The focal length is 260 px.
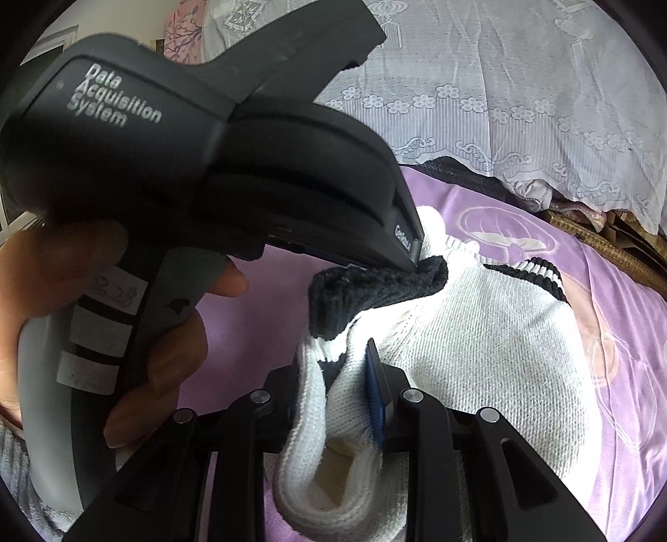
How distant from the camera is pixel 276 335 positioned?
169 mm

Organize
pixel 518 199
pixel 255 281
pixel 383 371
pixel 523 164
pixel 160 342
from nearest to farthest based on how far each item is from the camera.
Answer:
pixel 160 342
pixel 383 371
pixel 255 281
pixel 523 164
pixel 518 199

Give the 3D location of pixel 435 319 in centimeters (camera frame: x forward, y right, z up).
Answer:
(12.7, 5.3, -1.8)

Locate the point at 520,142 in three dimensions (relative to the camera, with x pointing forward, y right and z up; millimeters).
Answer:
(364, 379, 290)

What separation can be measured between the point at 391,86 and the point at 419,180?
0.264 meters

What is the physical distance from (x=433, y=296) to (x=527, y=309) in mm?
60

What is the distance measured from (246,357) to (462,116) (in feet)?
1.917

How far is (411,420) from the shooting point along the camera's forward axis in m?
0.066

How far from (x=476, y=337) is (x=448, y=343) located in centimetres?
1.6

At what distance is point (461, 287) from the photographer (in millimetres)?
147

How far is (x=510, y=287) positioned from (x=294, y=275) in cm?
16.7

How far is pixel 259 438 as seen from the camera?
0.202 ft

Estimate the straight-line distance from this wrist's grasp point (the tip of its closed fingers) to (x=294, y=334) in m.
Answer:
0.052

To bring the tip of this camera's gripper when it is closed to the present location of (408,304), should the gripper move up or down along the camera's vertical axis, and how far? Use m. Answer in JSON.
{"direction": "up", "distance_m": 0.026}

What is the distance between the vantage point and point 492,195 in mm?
477

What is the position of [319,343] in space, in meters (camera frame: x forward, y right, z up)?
(0.101, -0.006, -0.024)

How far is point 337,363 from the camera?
0.104 meters

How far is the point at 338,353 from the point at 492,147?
21.94 inches

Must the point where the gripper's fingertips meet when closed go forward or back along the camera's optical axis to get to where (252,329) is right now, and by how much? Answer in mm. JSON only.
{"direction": "forward", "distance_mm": 41}

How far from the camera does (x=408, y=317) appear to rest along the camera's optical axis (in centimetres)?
12.6

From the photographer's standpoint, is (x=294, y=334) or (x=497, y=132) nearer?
(x=294, y=334)

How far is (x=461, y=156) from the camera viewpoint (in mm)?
467

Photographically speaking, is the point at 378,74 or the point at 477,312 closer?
the point at 477,312

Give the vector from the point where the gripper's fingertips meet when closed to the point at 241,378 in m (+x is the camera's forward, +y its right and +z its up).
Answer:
(0.013, -0.058, -0.021)

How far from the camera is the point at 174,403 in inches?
2.62

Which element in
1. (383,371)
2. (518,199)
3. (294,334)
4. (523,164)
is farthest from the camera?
(518,199)

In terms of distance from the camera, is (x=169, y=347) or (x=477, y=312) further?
(x=477, y=312)
